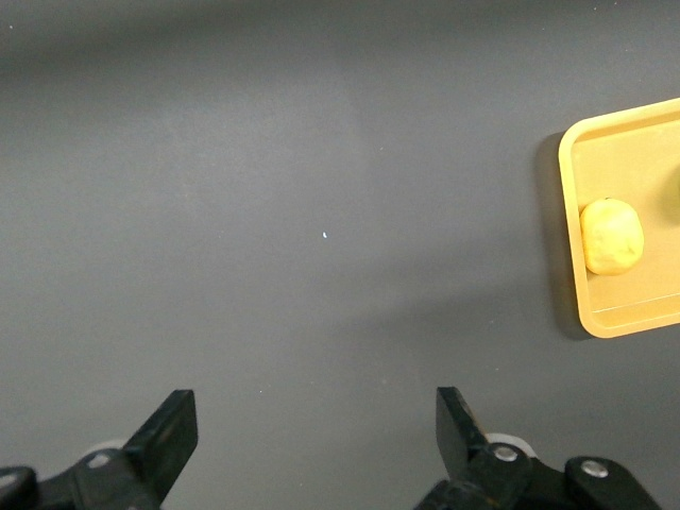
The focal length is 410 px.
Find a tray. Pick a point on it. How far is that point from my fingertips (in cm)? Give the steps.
Where the fingertips would meet: at (317, 415), depth ≈ 16.4 cm
Tray: at (622, 154), depth ≈ 49.3 cm
Forward = object depth - fingertip depth = 49.3 - 16.4 = 32.9 cm
Right of the fingertips ≈ 34.7 cm
Down from the fingertips ≈ -18.9 cm
Distance = sqrt(forward^2 + right^2 + down^2) = sqrt(32.9^2 + 34.7^2 + (-18.9)^2) = 51.4 cm
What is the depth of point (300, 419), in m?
0.54
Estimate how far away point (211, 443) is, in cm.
54.2
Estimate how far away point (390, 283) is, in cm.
51.4
